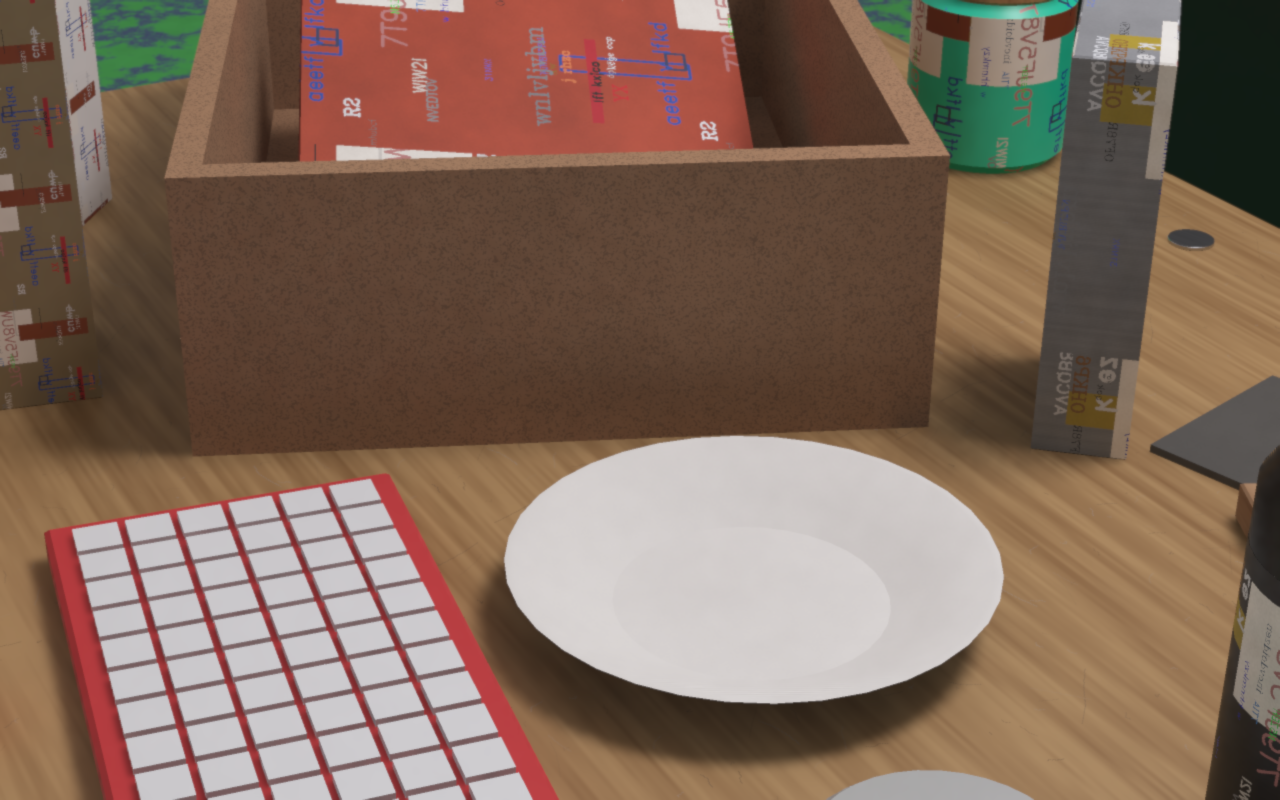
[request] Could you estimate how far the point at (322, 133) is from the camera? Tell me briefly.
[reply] 103.3 cm, roughly.
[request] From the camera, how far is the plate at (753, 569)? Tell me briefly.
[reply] Estimated at 79.6 cm.
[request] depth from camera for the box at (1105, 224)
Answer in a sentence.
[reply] The camera is 83.4 cm from the box at (1105, 224).
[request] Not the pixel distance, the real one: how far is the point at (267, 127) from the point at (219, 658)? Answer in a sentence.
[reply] I get 49.7 cm.
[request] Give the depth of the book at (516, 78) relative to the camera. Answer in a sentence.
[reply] It's 108.2 cm away.
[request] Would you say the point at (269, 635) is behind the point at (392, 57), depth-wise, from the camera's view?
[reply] No.
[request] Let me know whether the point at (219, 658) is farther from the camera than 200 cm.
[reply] No.
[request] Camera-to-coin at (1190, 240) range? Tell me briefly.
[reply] About 106.7 cm.
